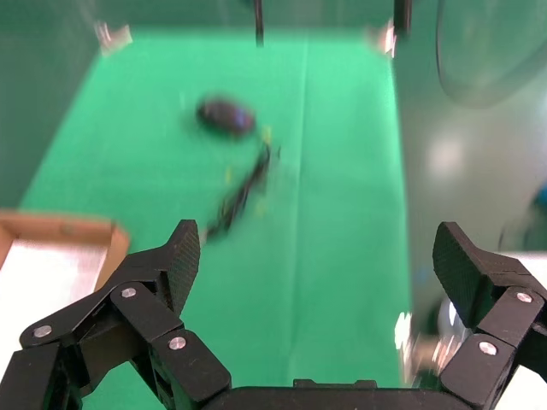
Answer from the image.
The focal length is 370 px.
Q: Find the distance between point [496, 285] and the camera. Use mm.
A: 108 mm, roughly.
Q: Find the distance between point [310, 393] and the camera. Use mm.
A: 71 mm, roughly.
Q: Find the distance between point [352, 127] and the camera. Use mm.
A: 561 mm, roughly.
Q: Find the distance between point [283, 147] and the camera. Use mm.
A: 556 mm, roughly.
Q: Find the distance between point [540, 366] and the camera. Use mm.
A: 99 mm, roughly.
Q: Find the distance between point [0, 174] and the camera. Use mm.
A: 592 mm, roughly.
